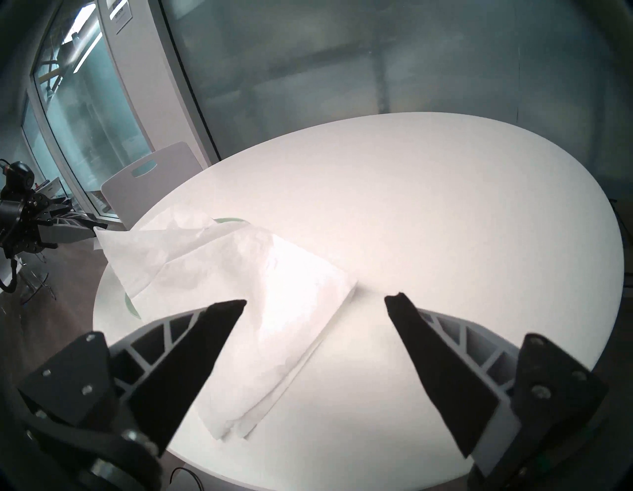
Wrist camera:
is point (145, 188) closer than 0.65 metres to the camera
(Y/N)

N

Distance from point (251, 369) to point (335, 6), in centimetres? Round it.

About 104 centimetres.

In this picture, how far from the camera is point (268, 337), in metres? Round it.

It's 0.22 metres away.

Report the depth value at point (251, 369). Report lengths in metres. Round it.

The depth is 0.20 metres.

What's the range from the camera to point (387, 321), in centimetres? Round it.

It's about 20 centimetres away.

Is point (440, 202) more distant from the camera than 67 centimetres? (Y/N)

N

